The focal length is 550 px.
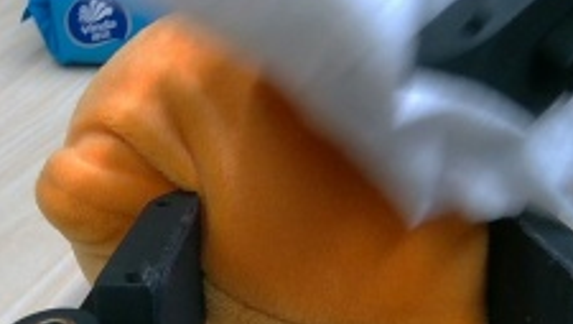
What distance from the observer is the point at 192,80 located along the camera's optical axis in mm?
94

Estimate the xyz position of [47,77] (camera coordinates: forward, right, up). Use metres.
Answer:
(0.325, -0.140, 0.049)

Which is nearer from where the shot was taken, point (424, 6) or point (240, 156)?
point (424, 6)

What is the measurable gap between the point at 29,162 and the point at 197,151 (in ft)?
0.67

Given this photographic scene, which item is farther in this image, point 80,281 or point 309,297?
point 80,281

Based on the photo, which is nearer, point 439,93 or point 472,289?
point 439,93

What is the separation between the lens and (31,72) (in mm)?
329

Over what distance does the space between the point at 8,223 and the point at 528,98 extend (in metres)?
0.22

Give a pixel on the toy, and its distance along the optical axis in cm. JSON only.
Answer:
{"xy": [311, 269], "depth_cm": 9.5}

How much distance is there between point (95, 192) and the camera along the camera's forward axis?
0.10 metres

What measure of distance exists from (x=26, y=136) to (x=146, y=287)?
0.24 metres

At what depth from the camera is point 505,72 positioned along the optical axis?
0.07 m

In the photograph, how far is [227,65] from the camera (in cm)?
9.6

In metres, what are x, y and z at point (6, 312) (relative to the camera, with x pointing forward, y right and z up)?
(0.202, -0.104, -0.056)

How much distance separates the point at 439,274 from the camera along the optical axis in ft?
0.28

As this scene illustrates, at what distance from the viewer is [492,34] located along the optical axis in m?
0.07

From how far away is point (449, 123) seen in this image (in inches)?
2.80

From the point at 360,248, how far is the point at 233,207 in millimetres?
22
